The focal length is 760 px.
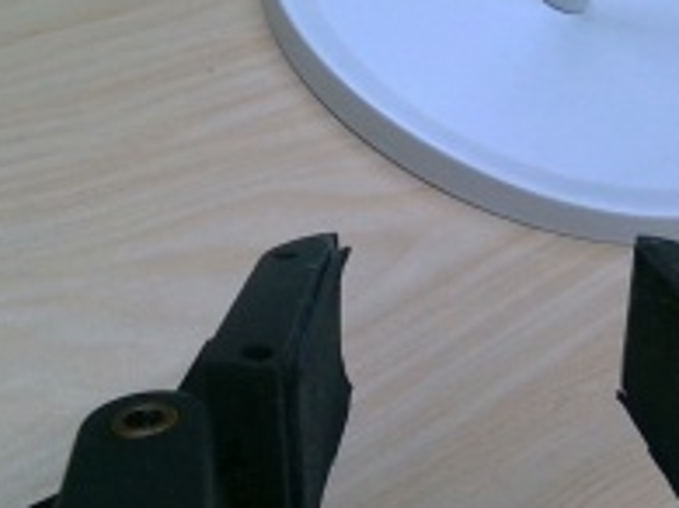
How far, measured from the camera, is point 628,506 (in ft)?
0.537

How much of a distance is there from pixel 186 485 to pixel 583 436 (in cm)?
13.2

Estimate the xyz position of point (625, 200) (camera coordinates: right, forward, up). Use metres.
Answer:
(0.082, 0.209, 0.016)

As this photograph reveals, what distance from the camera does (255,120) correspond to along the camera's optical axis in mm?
222

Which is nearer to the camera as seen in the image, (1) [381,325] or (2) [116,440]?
(2) [116,440]

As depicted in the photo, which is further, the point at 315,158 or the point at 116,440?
the point at 315,158

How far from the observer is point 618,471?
6.66 inches

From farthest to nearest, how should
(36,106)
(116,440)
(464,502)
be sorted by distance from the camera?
(36,106)
(464,502)
(116,440)

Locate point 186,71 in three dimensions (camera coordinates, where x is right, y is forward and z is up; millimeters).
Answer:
(-43, 229, 52)

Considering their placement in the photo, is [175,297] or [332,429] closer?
[332,429]

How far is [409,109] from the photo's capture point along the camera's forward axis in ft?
0.711

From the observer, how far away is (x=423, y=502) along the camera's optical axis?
0.520 feet

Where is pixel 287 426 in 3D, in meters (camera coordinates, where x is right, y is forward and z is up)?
(-0.005, 0.079, -0.018)

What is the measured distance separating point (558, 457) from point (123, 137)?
0.453ft

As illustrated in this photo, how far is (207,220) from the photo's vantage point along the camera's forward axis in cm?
19.6

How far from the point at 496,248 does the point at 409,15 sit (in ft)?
0.286

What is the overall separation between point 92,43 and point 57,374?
0.107 metres

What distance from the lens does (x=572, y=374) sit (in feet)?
0.605

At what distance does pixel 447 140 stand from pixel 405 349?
2.51 inches

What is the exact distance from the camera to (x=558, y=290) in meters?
0.200

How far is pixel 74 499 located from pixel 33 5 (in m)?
0.205

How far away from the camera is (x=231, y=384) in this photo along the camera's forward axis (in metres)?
0.078

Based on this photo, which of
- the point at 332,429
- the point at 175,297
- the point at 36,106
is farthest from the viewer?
the point at 36,106
